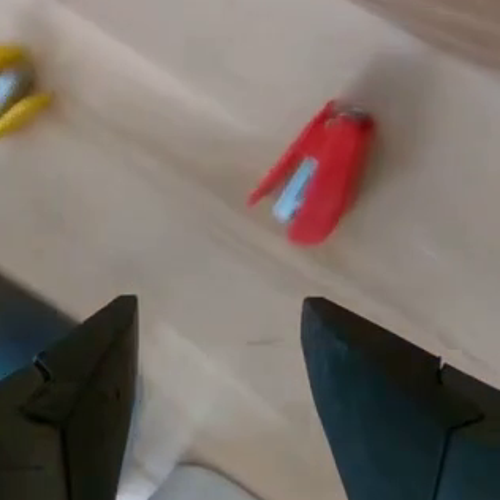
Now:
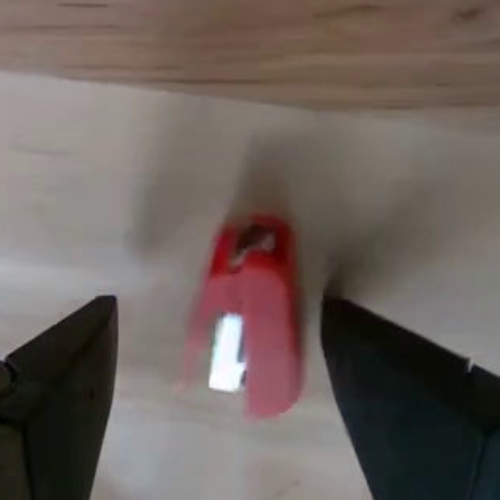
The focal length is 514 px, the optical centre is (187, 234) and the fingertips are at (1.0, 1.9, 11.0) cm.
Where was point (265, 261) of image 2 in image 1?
[349, 132]
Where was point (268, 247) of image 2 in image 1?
[356, 124]
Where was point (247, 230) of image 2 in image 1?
[345, 112]
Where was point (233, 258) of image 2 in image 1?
[330, 123]
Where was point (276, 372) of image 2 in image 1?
[320, 215]
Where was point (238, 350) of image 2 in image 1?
[300, 190]
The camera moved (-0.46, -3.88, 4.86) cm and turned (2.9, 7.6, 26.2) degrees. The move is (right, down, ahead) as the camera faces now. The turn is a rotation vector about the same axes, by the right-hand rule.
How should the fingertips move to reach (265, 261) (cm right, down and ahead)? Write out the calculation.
Same point in image 1: (349, 132)
Lens distortion: small
Corrected for the turn = (349, 132) rotated by (-2.9, -7.6, -26.2) degrees = (225, 117)
Parallax in y = 117 - 261 = -144 px
Pixels from centre = 117 - 234 = -117 px
Depth = (focal length × move down - pixels from centre × move ahead) / parallax = (514 × (-3.88) - (-117) × 4.86) / (-144) = (-1994.32 - (-568.62)) / (-144) = -1425.7 / (-144) = 9.9 cm
Right of the camera = (x - centre x) × depth / focal length = (265 - 187) × 9.9 / 514 = 1.5 cm
Down from the camera = (y - centre y) × depth / focal length = (261 - 234) × 9.9 / 514 = 0.5 cm
Offset = (right, down, depth) - fingertips = (1.5, 0.5, 9.9) - (1.0, 1.9, 11.0) = (0.5, -1.4, -1.1) cm
Would the fingertips close on that exact spot? maybe
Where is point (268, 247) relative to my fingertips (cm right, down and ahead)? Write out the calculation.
Same point in image 1: (356, 124)
Lens distortion: small
Corrected for the turn = (356, 124) rotated by (-2.9, -7.6, -26.2) degrees = (227, 107)
Parallax in y = 107 - 247 = -140 px
Pixels from centre = 107 - 234 = -127 px
Depth = (focal length × move down - pixels from centre × move ahead) / parallax = (514 × (-3.88) - (-127) × 4.86) / (-140) = (-1994.32 - (-617.22)) / (-140) = -1377.1 / (-140) = 9.8 cm
Right of the camera = (x - centre x) × depth / focal length = (268 - 187) × 9.8 / 514 = 1.5 cm
Down from the camera = (y - centre y) × depth / focal length = (247 - 234) × 9.8 / 514 = 0.2 cm
Offset = (right, down, depth) - fingertips = (1.5, 0.2, 9.8) - (1.0, 1.9, 11.0) = (0.5, -1.7, -1.2) cm
Would the fingertips close on that exact spot? no
